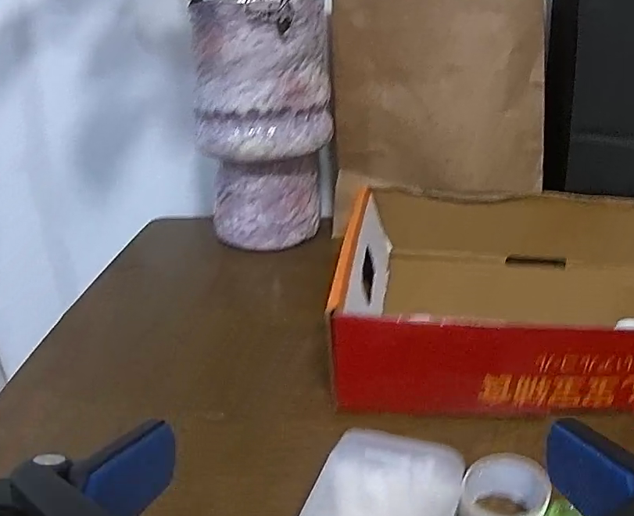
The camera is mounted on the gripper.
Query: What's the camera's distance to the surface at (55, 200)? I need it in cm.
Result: 71.1 cm
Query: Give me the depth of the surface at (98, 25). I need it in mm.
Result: 608 mm
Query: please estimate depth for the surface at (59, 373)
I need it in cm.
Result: 39.6 cm
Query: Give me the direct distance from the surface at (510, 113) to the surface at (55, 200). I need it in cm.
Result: 56.2 cm
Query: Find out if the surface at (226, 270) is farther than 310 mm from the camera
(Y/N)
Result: Y
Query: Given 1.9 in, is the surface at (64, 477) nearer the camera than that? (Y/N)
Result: N
